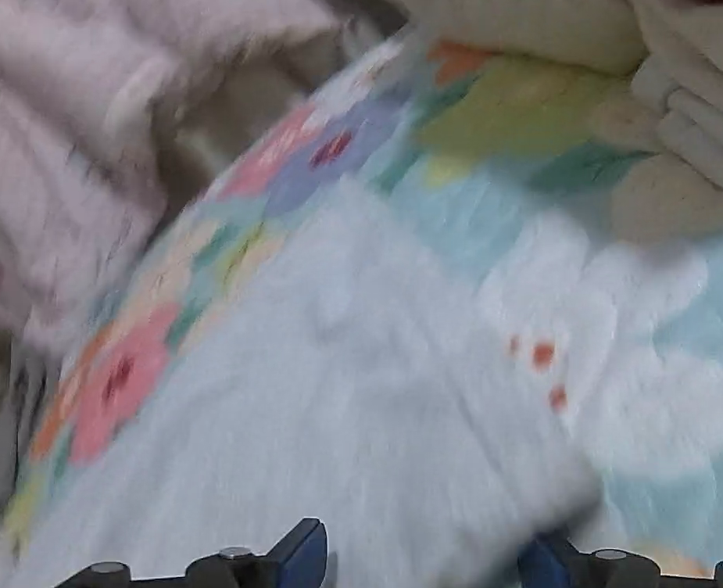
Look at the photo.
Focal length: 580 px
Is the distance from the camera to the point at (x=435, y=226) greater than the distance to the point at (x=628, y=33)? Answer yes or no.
yes
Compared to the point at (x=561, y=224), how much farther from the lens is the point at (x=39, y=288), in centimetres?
About 55.0 centimeters further away.
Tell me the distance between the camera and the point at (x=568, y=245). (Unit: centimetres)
Estimated at 20.3 centimeters.
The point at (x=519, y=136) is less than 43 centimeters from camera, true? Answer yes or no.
yes
